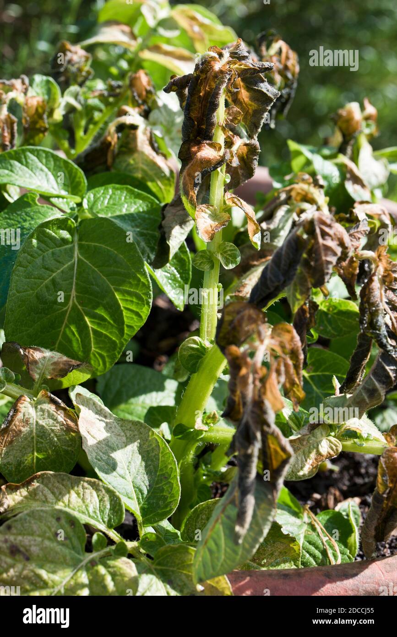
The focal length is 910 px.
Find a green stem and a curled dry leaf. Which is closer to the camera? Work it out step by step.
Green stem: pixel (212, 356), depth: about 40.3 cm
Curled dry leaf: pixel (258, 397), depth: about 34.8 cm
Depths: 34.8 < 40.3
Closer: curled dry leaf
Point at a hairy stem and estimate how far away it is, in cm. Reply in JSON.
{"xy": [215, 243], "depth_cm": 42.1}
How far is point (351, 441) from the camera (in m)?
0.417
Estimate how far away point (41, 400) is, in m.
0.411
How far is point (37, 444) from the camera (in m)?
0.408
